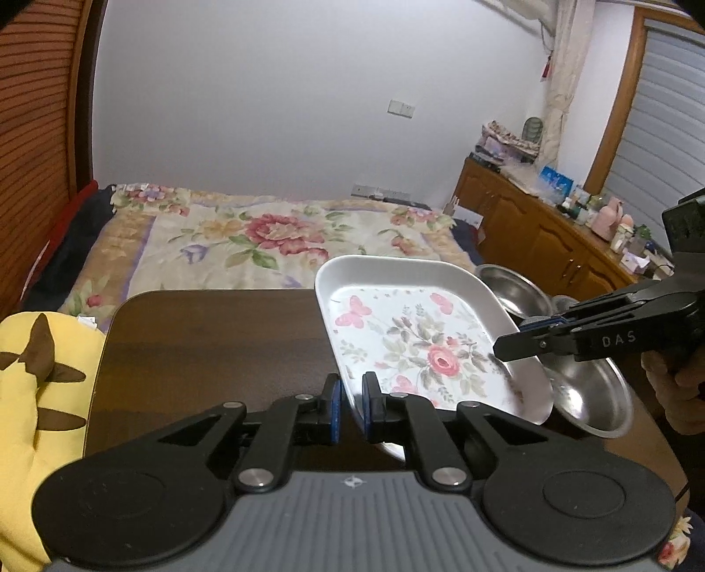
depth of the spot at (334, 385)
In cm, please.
The camera is 13 cm from the spot at (334, 385).
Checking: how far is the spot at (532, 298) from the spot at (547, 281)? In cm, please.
Best guess: 129 cm.
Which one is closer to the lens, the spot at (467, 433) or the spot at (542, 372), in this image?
It's the spot at (467, 433).
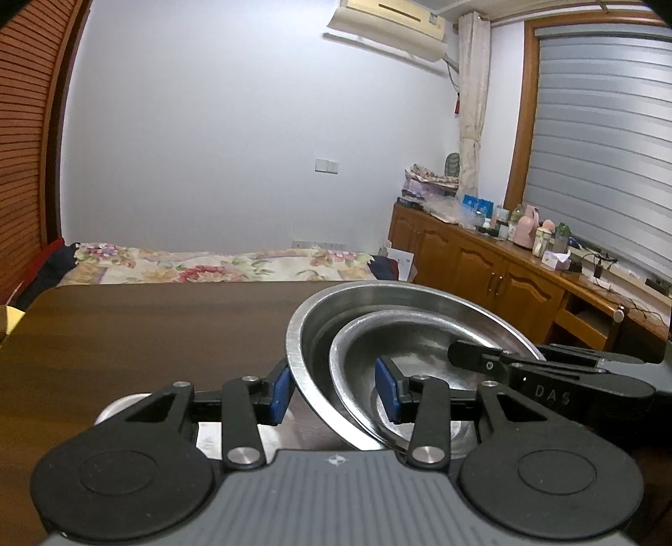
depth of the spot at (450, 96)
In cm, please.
The camera is 214 cm from the spot at (450, 96).
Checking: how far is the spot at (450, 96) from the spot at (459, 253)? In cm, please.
Best guess: 150 cm.
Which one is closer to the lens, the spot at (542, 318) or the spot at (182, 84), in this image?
It's the spot at (542, 318).
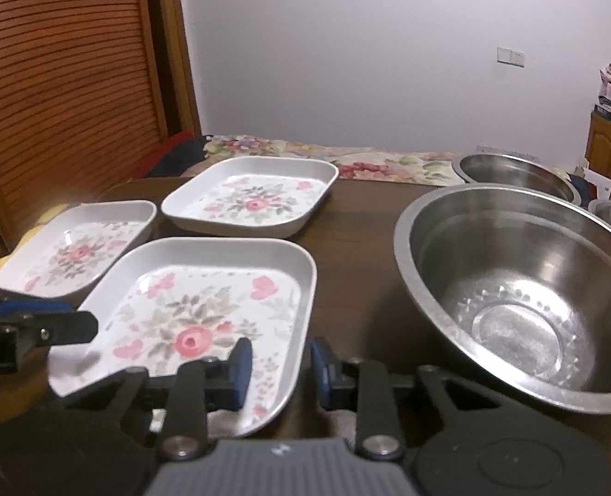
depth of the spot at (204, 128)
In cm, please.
The camera is 223 cm from the spot at (204, 128).
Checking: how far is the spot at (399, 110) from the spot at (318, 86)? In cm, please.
Best guess: 50 cm.
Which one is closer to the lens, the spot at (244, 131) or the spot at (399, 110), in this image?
It's the spot at (399, 110).
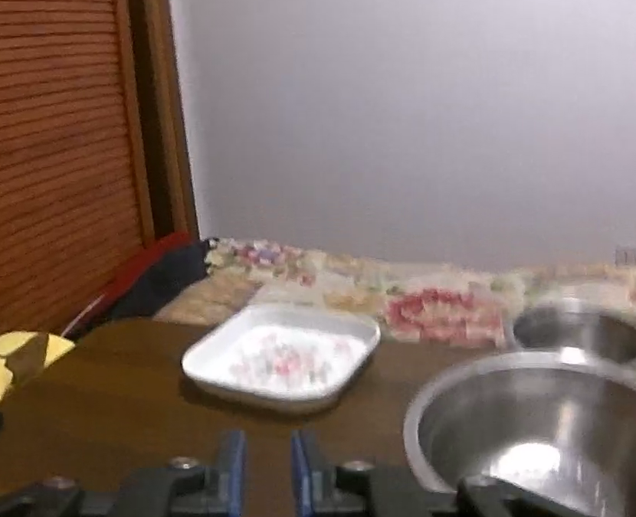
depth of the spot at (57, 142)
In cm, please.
The camera is 109 cm from the spot at (57, 142).
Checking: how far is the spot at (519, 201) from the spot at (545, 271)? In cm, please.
Best guess: 75 cm.
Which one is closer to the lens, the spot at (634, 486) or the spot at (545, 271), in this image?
It's the spot at (634, 486).
